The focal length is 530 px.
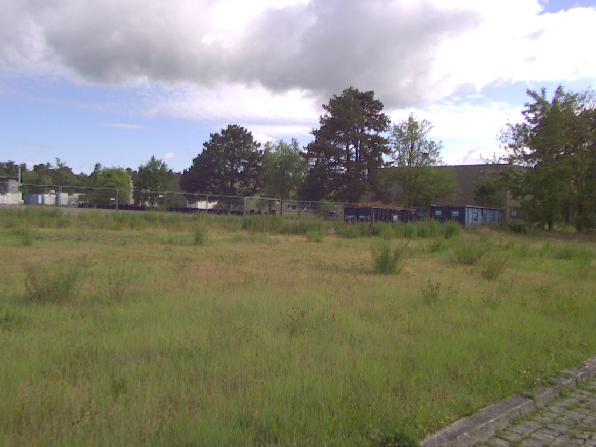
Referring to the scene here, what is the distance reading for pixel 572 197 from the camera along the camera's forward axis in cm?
3670

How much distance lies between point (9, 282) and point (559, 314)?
8590mm

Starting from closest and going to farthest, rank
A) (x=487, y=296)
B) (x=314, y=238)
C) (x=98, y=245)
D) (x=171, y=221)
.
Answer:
(x=487, y=296) < (x=98, y=245) < (x=314, y=238) < (x=171, y=221)

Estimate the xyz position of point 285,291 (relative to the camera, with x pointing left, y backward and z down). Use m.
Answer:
(0.22, -9.25, 1.13)

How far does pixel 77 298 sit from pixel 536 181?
35.8 meters

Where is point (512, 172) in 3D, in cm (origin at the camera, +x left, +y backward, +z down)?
(-1512, -4062, -353)

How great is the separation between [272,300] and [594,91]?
37.5 meters

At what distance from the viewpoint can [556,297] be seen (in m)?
10.1

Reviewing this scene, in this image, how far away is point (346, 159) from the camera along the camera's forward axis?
76.3 meters

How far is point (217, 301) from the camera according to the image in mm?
7654

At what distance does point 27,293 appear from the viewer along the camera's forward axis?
23.0ft

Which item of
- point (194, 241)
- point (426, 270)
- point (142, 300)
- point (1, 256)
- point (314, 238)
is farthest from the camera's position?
point (314, 238)

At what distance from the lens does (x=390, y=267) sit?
13.0 meters

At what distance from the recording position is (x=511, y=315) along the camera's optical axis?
25.7 ft

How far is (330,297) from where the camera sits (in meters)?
8.55

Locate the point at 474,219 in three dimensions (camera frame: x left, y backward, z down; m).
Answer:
(-11.46, -37.14, -0.27)

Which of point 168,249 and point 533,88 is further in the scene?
point 533,88

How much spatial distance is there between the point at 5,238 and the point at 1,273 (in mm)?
7318

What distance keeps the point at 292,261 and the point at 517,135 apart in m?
29.9

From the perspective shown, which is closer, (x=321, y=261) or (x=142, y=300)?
(x=142, y=300)

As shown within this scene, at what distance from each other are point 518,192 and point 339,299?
3466 cm

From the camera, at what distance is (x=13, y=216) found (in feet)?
67.8
